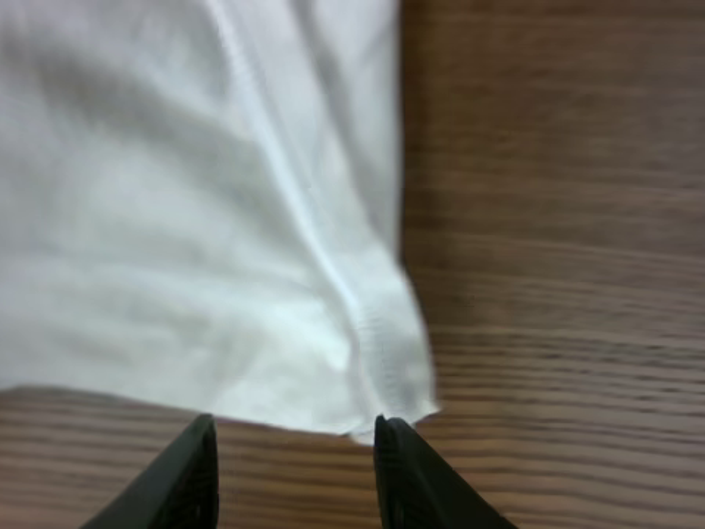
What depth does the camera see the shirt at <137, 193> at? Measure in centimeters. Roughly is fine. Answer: 16 centimeters
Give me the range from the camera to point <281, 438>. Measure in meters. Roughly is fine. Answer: 0.19 meters
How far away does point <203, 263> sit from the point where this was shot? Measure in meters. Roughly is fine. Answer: 0.17 meters
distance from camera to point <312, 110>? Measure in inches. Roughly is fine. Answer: 6 inches
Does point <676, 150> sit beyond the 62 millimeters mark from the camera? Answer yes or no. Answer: yes
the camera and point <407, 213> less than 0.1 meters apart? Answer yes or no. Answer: no
